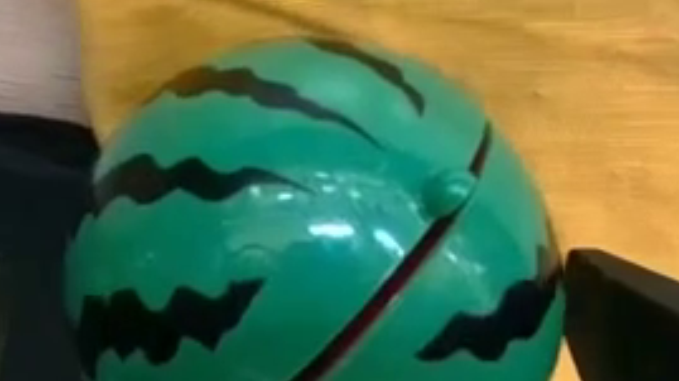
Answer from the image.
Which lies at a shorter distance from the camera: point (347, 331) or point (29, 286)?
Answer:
point (347, 331)
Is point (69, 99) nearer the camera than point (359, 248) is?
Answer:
nope
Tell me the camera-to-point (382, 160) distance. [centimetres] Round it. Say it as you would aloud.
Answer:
nine centimetres
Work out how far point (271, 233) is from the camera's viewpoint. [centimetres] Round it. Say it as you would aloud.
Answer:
eight centimetres
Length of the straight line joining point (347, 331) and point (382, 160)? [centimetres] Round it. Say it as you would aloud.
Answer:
two centimetres
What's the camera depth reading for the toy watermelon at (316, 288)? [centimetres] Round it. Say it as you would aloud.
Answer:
eight centimetres
